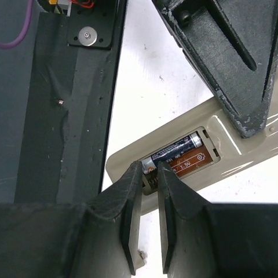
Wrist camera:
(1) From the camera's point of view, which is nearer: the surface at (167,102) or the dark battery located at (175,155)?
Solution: The dark battery located at (175,155)
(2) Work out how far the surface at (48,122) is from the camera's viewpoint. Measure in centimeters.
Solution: 36.1 cm
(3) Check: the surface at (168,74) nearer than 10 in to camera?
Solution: No
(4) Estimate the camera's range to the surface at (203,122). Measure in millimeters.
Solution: 137 mm
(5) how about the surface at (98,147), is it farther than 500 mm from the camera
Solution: No
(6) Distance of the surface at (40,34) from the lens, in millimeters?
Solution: 364 mm
